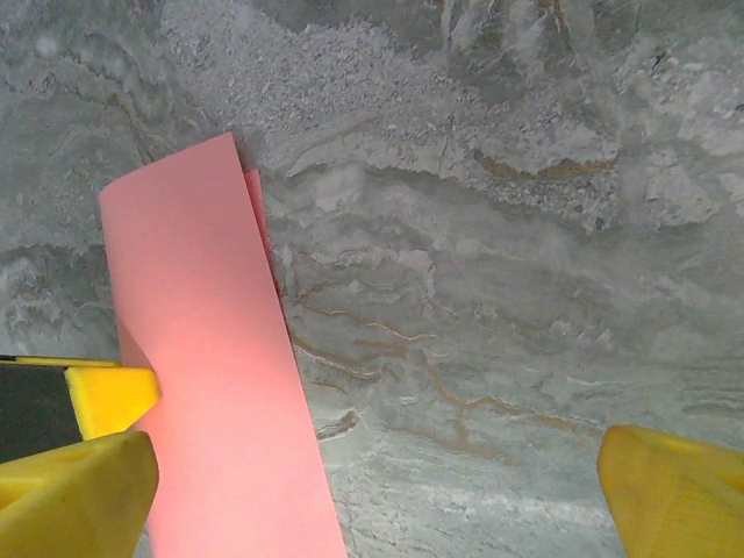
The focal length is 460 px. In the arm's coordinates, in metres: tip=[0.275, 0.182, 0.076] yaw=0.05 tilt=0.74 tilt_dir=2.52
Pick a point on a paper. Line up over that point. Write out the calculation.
Paper: at (244, 491)
Where the gripper would land: (490, 388)
Gap right in the picture: about -0.119 m
Gap up in the picture: about -0.062 m
Picture right, in the arm's axes = (cos(yaw), sin(yaw)) = (cos(0.05), sin(0.05)) = (0.999, 0.050)
Picture up, in the arm's axes = (-sin(yaw), cos(yaw)) = (-0.050, 0.999)
Move = gap right * picture right + gap up * picture up = -0.119 * (0.999, 0.050) + (-0.062) * (-0.050, 0.999) = (-0.116, -0.068) m
Target = tip + move = (0.275, 0.182) + (-0.116, -0.068) = (0.159, 0.114) m
Length of the move = sqrt((-0.116)^2 + (-0.068)^2) = 0.134 m
Lined up before the move (within 0.02 m)? 0.134 >= 0.02, so no
